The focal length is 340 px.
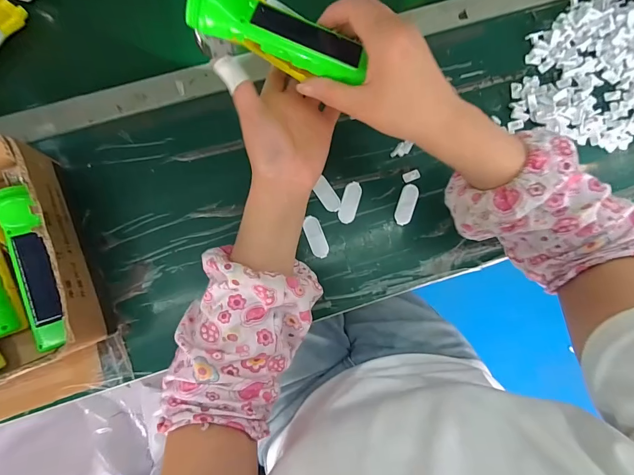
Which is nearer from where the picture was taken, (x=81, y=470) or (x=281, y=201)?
(x=281, y=201)

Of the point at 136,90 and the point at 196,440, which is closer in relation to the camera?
the point at 196,440

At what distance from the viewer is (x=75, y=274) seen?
0.32m

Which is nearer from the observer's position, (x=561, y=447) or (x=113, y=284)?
(x=561, y=447)

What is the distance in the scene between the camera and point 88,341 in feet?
1.02

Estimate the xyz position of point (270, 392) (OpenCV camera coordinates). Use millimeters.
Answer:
(-44, 148, 323)

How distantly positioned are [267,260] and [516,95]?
0.38 metres

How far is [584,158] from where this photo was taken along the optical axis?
0.43 metres

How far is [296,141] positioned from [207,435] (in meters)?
0.26

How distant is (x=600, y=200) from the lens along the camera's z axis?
0.29 metres

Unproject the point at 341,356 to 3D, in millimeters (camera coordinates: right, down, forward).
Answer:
(35, 171, 487)

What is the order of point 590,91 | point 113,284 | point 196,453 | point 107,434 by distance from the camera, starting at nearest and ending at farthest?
point 196,453 < point 113,284 < point 590,91 < point 107,434

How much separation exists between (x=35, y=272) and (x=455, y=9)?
0.58 metres

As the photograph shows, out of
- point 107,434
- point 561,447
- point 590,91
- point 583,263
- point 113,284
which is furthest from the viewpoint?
point 107,434

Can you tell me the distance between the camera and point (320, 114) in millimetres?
335

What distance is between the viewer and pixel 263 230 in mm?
312

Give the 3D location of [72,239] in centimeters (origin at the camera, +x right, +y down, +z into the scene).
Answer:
(-24.5, 0.2, 33.9)

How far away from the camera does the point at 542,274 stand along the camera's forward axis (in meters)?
0.34

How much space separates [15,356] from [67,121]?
10.23 inches

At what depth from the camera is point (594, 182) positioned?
302mm

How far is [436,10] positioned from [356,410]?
495 millimetres

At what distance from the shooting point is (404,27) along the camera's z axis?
245 mm

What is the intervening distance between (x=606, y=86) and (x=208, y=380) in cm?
58.4
